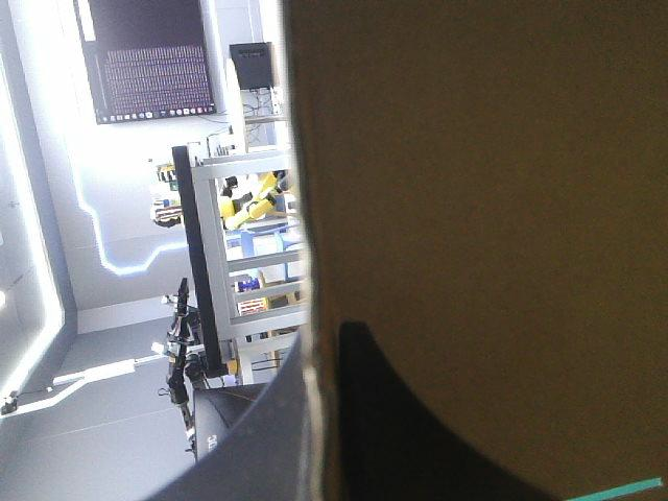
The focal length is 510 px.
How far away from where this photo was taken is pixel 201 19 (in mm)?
4746

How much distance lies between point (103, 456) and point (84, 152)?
2.590 m

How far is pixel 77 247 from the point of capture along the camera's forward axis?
4.823 meters

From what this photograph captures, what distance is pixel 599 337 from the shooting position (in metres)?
0.177

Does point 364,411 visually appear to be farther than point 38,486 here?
No

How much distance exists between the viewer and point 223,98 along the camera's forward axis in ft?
16.044

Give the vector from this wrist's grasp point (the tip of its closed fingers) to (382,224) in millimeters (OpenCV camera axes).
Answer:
(15, -32, 44)

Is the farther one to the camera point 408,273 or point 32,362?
point 32,362

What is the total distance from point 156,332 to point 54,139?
195.7cm

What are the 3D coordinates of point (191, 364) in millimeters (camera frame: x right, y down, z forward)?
(-532, 540, 1999)

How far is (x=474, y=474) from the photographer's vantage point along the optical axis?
6.3cm

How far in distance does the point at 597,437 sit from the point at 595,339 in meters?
0.034

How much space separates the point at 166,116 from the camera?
15.816 feet

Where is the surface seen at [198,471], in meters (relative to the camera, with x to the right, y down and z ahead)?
(-0.016, 0.030, 0.064)

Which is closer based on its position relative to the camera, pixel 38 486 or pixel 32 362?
pixel 38 486

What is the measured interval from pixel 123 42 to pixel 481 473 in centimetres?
521.6

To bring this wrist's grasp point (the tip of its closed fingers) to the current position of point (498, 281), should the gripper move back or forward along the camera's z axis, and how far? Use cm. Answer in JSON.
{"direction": "forward", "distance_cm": 5.1}

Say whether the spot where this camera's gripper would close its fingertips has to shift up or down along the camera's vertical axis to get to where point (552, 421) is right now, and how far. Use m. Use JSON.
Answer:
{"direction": "down", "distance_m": 0.035}

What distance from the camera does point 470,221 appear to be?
0.552 feet

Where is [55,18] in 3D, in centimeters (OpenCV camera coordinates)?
(-232.9, -176.2, 443.9)

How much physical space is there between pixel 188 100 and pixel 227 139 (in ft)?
4.914

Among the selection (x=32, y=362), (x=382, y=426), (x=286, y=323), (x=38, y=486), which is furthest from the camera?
(x=32, y=362)

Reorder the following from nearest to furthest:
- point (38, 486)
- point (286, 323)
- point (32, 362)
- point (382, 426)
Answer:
point (382, 426), point (286, 323), point (38, 486), point (32, 362)

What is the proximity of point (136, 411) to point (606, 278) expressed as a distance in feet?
14.182

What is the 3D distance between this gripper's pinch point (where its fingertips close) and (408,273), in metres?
0.054

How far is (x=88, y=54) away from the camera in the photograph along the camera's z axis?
4.594m

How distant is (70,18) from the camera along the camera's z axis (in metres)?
4.490
